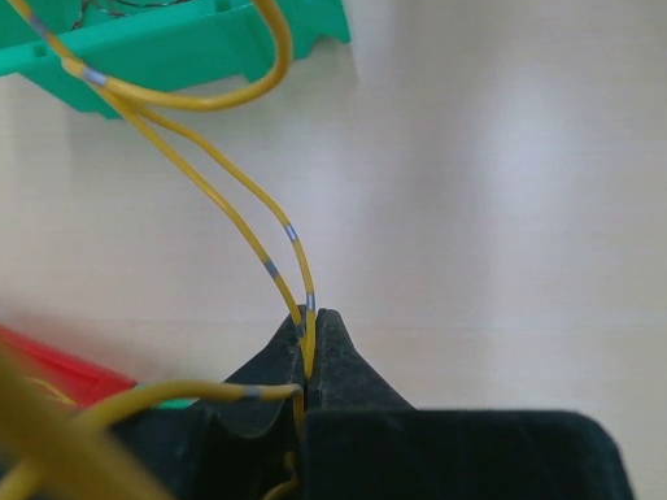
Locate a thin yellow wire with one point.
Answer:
(288, 234)

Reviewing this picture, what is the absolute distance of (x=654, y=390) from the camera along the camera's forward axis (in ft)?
0.89

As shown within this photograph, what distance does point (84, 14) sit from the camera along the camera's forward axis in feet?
1.05

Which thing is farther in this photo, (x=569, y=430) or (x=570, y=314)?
(x=570, y=314)

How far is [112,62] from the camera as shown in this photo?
0.868ft

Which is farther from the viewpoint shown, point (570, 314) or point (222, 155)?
point (222, 155)

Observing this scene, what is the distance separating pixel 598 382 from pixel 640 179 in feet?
0.38

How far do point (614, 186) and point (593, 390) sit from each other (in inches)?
4.51

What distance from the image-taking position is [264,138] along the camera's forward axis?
306mm

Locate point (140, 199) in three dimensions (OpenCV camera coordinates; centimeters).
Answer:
(-11.7, -3.1, 30.9)

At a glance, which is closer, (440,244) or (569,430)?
(569,430)

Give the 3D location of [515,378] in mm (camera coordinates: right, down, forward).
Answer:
(101, 71, 279)

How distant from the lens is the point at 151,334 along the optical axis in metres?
0.30

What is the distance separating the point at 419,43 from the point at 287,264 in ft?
0.50

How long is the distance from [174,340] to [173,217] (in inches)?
2.89

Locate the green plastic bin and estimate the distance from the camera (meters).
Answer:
[164, 47], 0.262 meters

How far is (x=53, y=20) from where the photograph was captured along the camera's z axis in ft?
1.00

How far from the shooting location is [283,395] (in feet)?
0.27

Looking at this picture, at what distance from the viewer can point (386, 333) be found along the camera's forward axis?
288 millimetres
